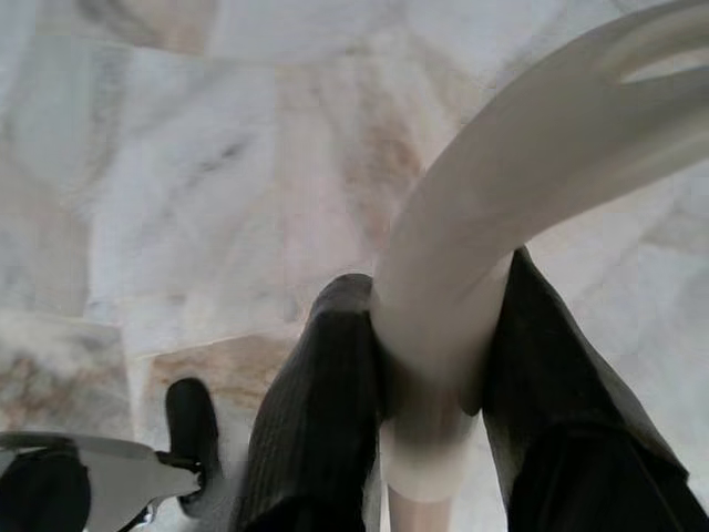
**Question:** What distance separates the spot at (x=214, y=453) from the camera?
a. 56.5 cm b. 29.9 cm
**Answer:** a

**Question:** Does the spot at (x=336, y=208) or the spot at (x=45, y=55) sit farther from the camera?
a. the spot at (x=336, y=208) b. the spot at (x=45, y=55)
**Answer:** b

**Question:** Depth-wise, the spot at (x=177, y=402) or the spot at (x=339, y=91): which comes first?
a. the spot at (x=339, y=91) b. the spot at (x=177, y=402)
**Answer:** b

